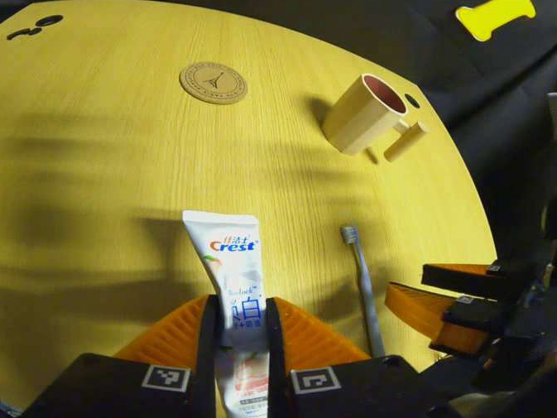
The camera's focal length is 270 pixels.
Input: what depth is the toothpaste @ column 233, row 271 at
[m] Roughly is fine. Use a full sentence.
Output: The distance between the lens and the toothpaste @ column 233, row 271 is 0.13 meters.
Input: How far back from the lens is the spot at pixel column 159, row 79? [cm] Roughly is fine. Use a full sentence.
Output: The depth of the spot at pixel column 159, row 79 is 26 centimeters.
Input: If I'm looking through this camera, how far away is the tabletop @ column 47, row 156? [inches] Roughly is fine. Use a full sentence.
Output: Looking through the camera, the tabletop @ column 47, row 156 is about 7 inches away.
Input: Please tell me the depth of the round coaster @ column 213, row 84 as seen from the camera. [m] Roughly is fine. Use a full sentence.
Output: The round coaster @ column 213, row 84 sits 0.30 meters from the camera.
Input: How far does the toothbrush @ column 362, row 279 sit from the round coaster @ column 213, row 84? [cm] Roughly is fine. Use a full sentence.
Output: The Euclidean distance from the round coaster @ column 213, row 84 to the toothbrush @ column 362, row 279 measures 32 centimeters.
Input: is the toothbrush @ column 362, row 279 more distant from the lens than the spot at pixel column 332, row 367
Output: yes
